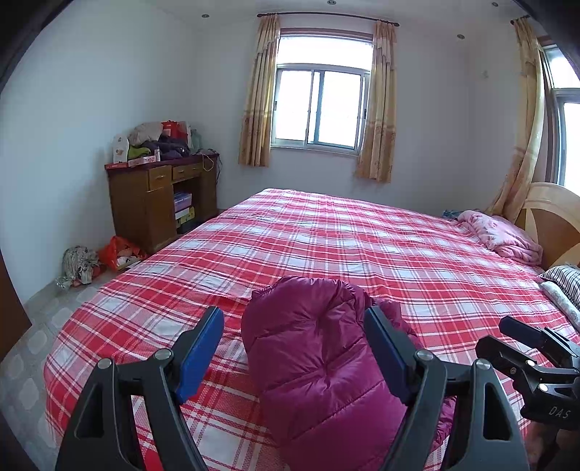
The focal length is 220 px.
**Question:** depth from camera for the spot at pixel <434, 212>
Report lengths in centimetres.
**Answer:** The scene depth at the spot at pixel <434, 212> is 207.9 centimeters.

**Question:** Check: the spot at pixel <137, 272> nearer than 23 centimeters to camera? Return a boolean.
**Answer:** false

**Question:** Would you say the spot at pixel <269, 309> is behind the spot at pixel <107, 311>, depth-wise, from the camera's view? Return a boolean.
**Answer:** false

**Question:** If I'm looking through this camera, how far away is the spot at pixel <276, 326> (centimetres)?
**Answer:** The spot at pixel <276, 326> has a depth from the camera of 25.7 centimeters.

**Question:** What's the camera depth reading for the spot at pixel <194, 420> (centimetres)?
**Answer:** In this image, the depth of the spot at pixel <194, 420> is roughly 19.7 centimeters.

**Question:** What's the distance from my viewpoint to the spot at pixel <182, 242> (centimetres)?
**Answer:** The depth of the spot at pixel <182, 242> is 65.0 centimeters.

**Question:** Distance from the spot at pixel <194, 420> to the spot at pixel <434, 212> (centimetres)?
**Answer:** Measured point to point, the spot at pixel <434, 212> and the spot at pixel <194, 420> are 260.8 centimeters apart.

